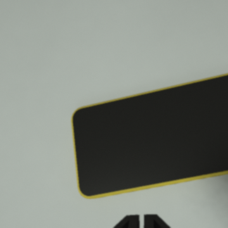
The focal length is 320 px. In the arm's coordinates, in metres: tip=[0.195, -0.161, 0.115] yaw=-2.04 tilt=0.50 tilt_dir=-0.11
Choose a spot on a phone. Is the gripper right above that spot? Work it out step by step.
Phone: at (175, 135)
Spot straight below the gripper: (172, 214)
Offset right in the image ≈ 0.006 m
Offset up in the image ≈ 0.056 m
Image right, in the arm's axes = (cos(yaw), sin(yaw)) = (cos(-2.04), sin(-2.04)) = (-0.452, -0.892)
Image up, in the arm's axes = (-sin(yaw), cos(yaw)) = (0.892, -0.452)
Move = offset right · image right + offset up · image up = 0.006 · (-0.452, -0.892) + 0.056 · (0.892, -0.452) = (0.047, -0.031) m
Goal = tip + move = (0.195, -0.161) + (0.047, -0.031) = (0.242, -0.192) m
Length of the move = √(0.047² + (-0.031)²) = 0.056 m
Lined up (within 0.02 m)? 0.056 ≥ 0.02, so no
